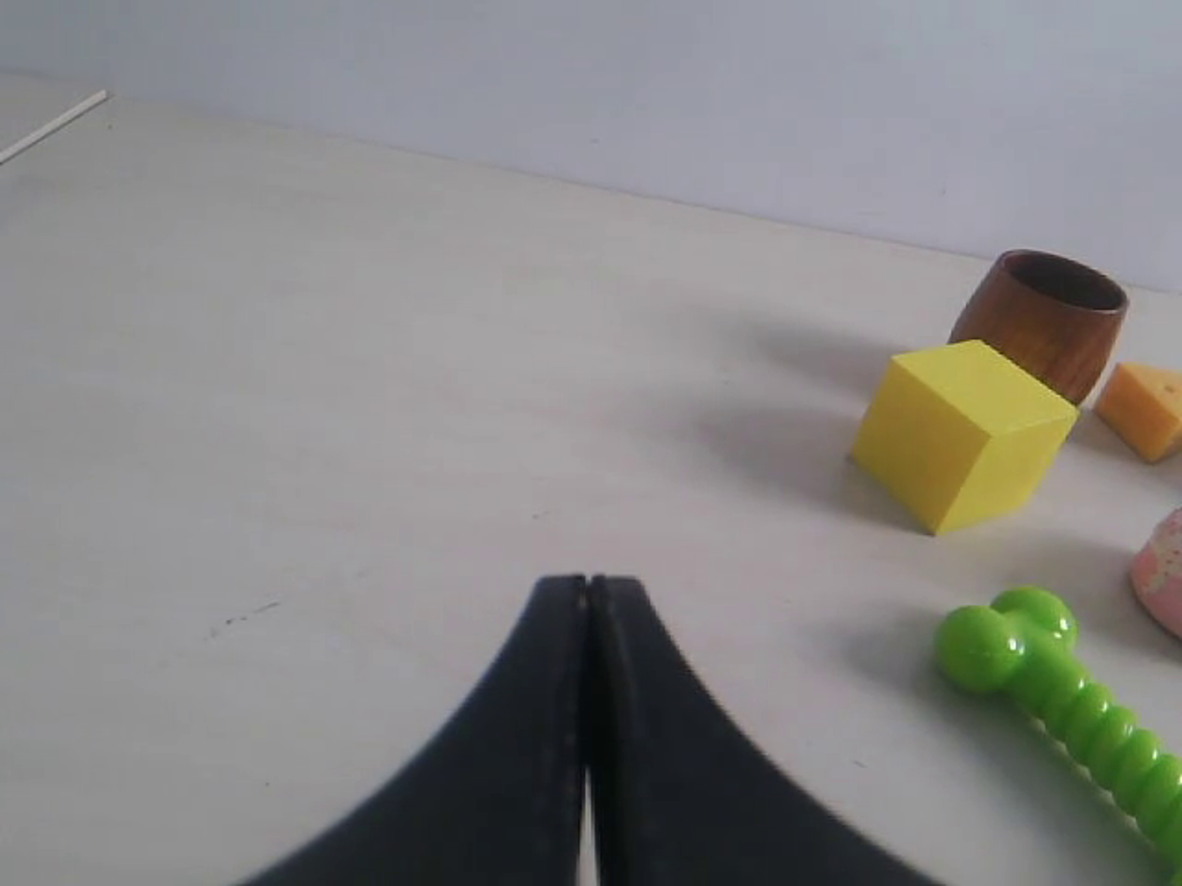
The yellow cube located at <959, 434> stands 6.1 cm high.
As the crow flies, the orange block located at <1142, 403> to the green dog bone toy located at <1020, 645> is 23.5 cm.
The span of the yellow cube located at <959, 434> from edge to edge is 8.4 cm.
